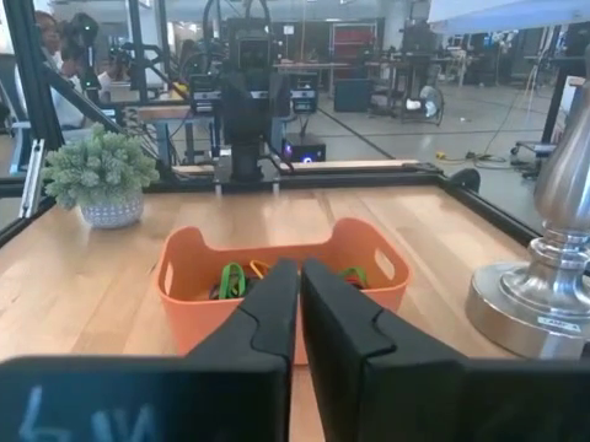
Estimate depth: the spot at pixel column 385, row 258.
16.0 inches
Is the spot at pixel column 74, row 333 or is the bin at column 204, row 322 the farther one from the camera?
The spot at pixel column 74, row 333
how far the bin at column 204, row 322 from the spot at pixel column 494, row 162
147.7 inches
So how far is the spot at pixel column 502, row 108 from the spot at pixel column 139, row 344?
183.4 inches
